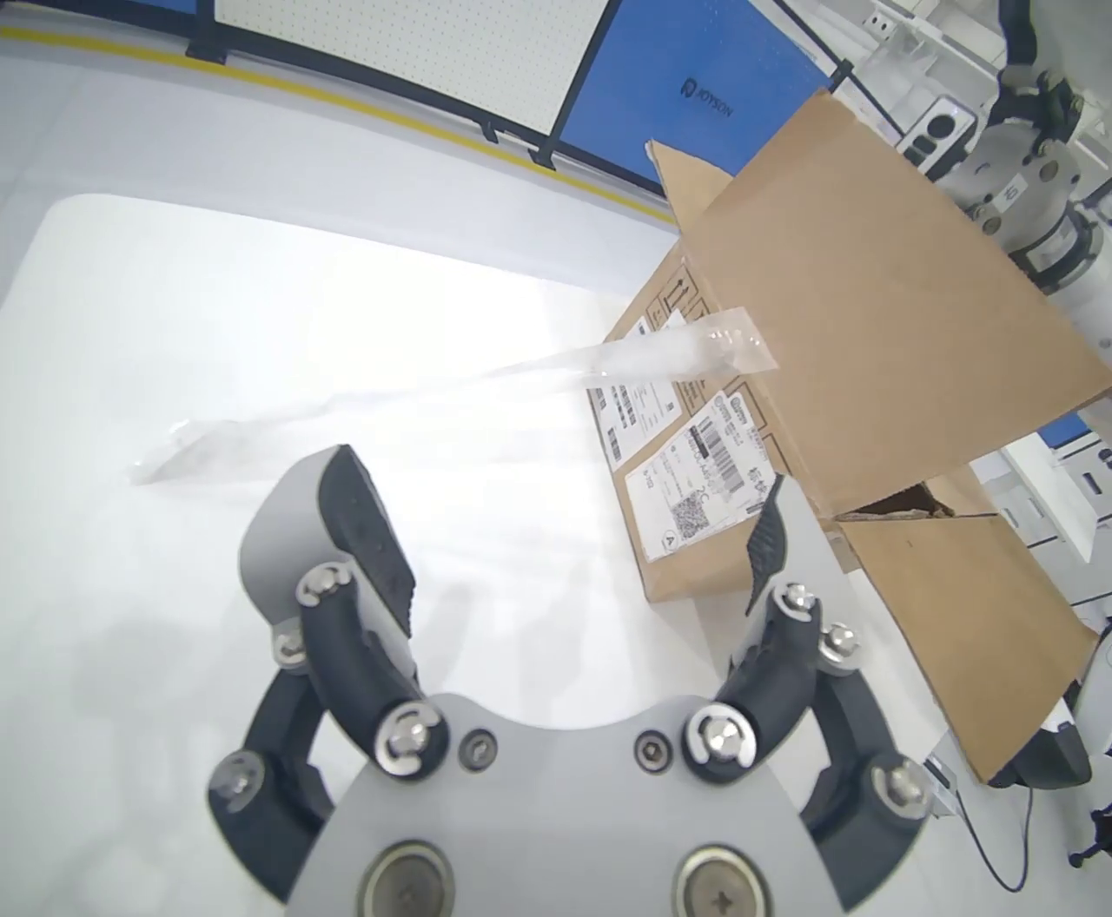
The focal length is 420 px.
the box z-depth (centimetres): 20
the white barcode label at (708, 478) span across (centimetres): 8
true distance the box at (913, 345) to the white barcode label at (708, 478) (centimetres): 14
